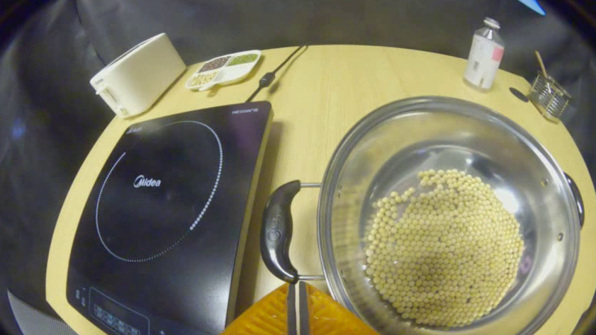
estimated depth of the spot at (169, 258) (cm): 17
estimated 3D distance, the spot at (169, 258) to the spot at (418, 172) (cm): 27
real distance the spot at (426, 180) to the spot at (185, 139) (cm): 28
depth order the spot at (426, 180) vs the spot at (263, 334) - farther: spot at (426, 180)
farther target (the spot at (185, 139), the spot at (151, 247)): spot at (185, 139)
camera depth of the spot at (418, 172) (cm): 23
